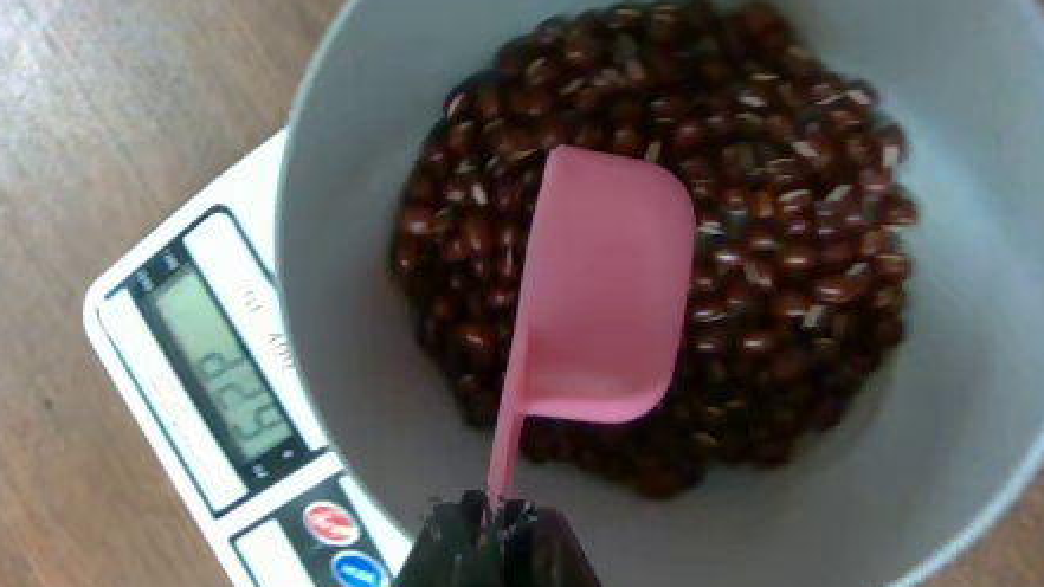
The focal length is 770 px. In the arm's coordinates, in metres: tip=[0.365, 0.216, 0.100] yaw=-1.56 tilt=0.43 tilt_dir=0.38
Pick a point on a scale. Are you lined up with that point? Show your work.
Scale: pixel (178, 311)
Going straight down, the gripper lands at: (560, 433)
Gap right in the picture ≈ -0.106 m
Gap up in the picture ≈ 0.019 m
Picture right, in the arm's axes = (cos(yaw), sin(yaw)) = (cos(-1.56), sin(-1.56)) = (0.011, -1.000)
Picture up, in the arm's axes = (-sin(yaw), cos(yaw)) = (1.000, 0.011)
Move = gap right × picture right + gap up × picture up = -0.106 × (0.011, -1.000) + 0.019 × (1.000, 0.011) = (0.018, 0.106) m
Goal = tip + move = (0.365, 0.216) + (0.018, 0.106) = (0.383, 0.322) m
Length of the move = √(0.018² + 0.106²) = 0.108 m
Lined up (within 0.02 m)? 0.108 ≥ 0.02, so no
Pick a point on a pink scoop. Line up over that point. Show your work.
Pink scoop: pixel (609, 233)
Going straight down, the gripper lands at: (560, 433)
Gap right in the picture ≈ 0.010 m
Gap up in the picture ≈ 0.040 m
Picture right, in the arm's axes = (cos(yaw), sin(yaw)) = (cos(-1.56), sin(-1.56)) = (0.011, -1.000)
Picture up, in the arm's axes = (-sin(yaw), cos(yaw)) = (1.000, 0.011)
Move = gap right × picture right + gap up × picture up = 0.010 × (0.011, -1.000) + 0.040 × (1.000, 0.011) = (0.040, -0.010) m
Goal = tip + move = (0.365, 0.216) + (0.040, -0.010) = (0.405, 0.206) m
Length of the move = √(0.040² + (-0.010)²) = 0.041 m
Already lined up (within 0.02 m)? 0.041 ≥ 0.02, so no
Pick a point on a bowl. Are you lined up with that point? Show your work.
Bowl: pixel (746, 562)
Going straight down, the gripper lands at: (560, 433)
Gap right in the picture ≈ 0.033 m
Gap up in the picture ≈ -0.014 m
Picture right, in the arm's axes = (cos(yaw), sin(yaw)) = (cos(-1.56), sin(-1.56)) = (0.011, -1.000)
Picture up, in the arm's axes = (-sin(yaw), cos(yaw)) = (1.000, 0.011)
Move = gap right × picture right + gap up × picture up = 0.033 × (0.011, -1.000) + (-0.014) × (1.000, 0.011) = (-0.014, -0.033) m
Goal = tip + move = (0.365, 0.216) + (-0.014, -0.033) = (0.351, 0.183) m
Length of the move = √((-0.014)² + (-0.033)²) = 0.036 m
Lined up (within 0.02 m)? 0.036 ≥ 0.02, so no
